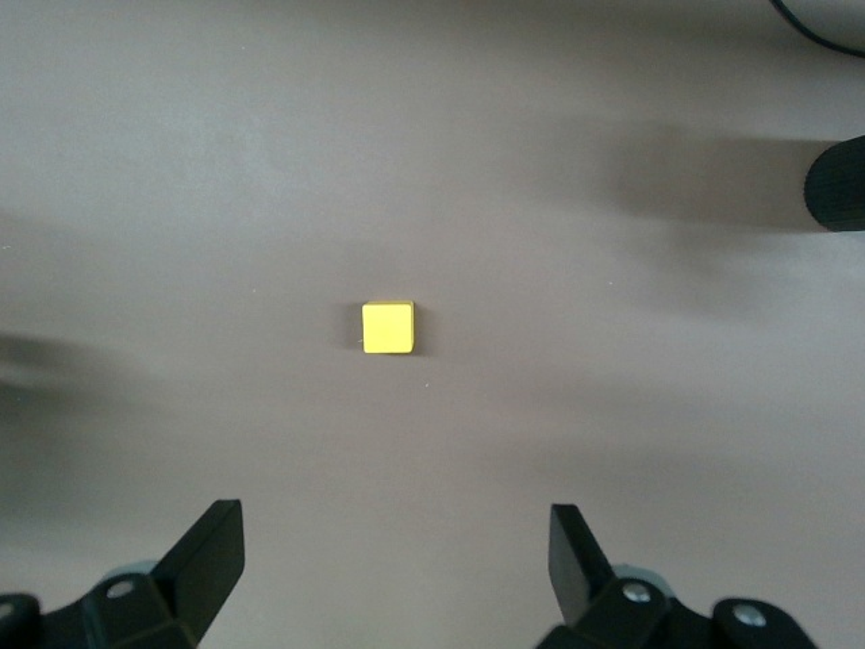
What's the planar correction from the current tool axis to the yellow block seen at (388, 321), in cm? A rough figure will do. Format: JSON Positive means right and up.

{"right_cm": -3, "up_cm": 2}

Distance the end effector must still advance to draw level with the yellow block seen at (388, 321), in cm? A rough figure will do. Format: JSON

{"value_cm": 37}

